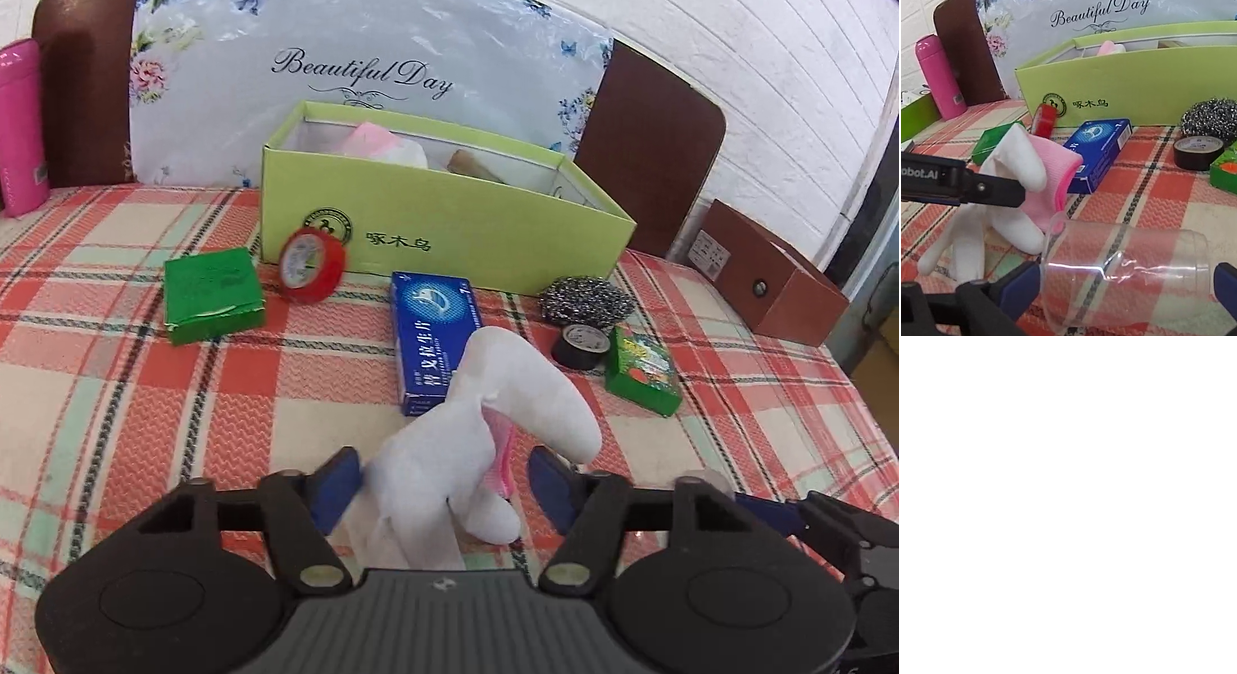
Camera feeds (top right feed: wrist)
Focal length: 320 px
- Compute the depth of the pink cuff at pixel column 1054, row 169 in camera coordinates. Answer in mm. Roughly is fine. Digits only.
= 223
- Depth estimate for the lime green box at pixel column 1137, row 82, please. Answer in mm. Roughly is fine. Digits only.
= 325
- Depth-wise, which is further back, the pink bottle at pixel column 938, row 77 or the surface at column 938, row 290?
= pink bottle at pixel column 938, row 77
- How much distance separates the camera from the surface at column 1072, row 165? Answer in mm. Roughly is fine. Digits only.
= 223
- distance the pink bottle at pixel column 938, row 77 and the lime green box at pixel column 1137, row 82
Answer in mm. Roughly is fine. Digits only.
= 493
- What's the z-distance of the surface at column 986, row 101 from the camera? Answer in mm. Roughly is fine. Digits only.
= 700
